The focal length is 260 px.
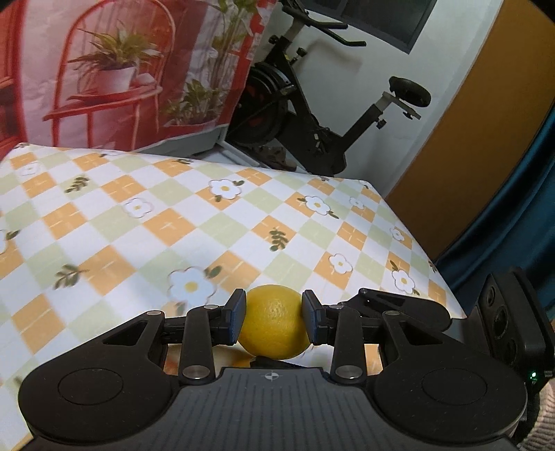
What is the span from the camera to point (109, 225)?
0.945ft

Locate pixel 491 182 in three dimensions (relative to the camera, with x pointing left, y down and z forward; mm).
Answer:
(-727, -172, 619)

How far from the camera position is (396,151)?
49.62 inches

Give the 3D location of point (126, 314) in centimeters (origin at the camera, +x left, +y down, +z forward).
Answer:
(14.8, 8.1, 22.6)

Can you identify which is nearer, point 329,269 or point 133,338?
point 133,338

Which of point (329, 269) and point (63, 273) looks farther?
point (329, 269)

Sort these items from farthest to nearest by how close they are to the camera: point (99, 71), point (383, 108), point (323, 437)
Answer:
1. point (383, 108)
2. point (99, 71)
3. point (323, 437)

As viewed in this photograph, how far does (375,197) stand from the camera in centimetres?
61.1

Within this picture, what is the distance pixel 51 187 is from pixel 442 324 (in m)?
0.503

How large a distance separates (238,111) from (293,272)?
1.218 meters

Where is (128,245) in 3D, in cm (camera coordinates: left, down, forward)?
(17.3, 1.4, 28.1)

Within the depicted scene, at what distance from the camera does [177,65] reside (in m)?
0.743

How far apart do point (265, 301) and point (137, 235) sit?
222 mm

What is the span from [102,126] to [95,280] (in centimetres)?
67.7

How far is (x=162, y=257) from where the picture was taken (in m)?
0.290

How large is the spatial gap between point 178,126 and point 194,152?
8.68 inches

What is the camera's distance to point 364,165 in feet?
4.567

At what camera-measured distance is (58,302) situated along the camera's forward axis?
0.196m

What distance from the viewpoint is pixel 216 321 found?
10.5cm

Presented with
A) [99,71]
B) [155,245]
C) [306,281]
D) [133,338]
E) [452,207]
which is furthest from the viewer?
[452,207]

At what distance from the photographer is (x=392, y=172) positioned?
133.0 cm

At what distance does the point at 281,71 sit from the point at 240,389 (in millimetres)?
1356

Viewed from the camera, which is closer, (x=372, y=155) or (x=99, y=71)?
(x=99, y=71)
